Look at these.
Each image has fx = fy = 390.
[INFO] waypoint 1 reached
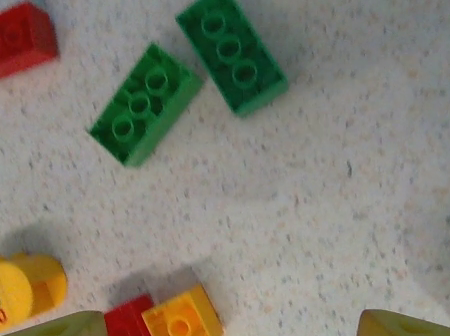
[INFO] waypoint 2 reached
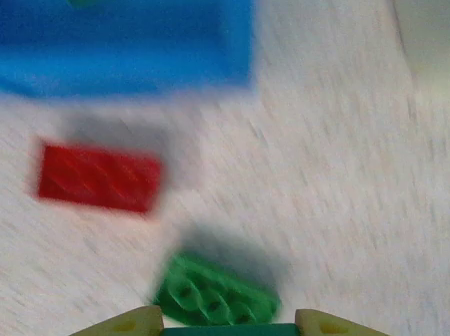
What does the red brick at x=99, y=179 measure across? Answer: 1.2 inches
